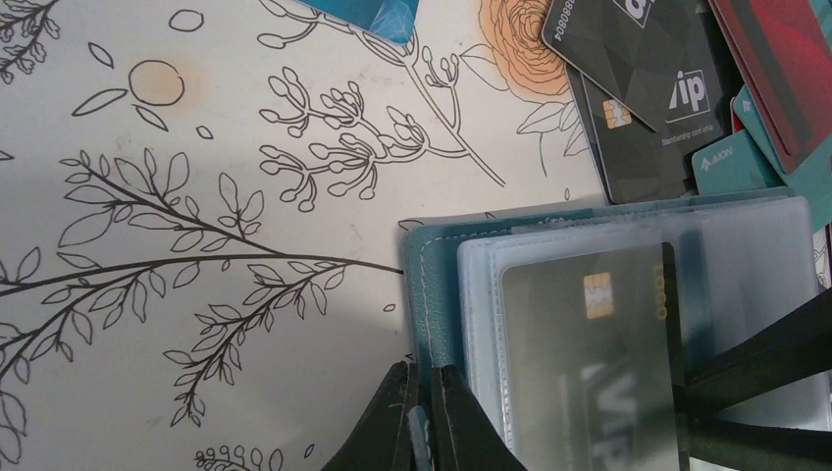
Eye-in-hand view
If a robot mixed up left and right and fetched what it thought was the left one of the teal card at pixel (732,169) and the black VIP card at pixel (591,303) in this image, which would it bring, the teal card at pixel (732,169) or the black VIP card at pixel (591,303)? the teal card
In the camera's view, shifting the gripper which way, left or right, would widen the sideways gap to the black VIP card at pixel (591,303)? left
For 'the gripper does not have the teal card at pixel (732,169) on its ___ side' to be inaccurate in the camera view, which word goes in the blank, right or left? right
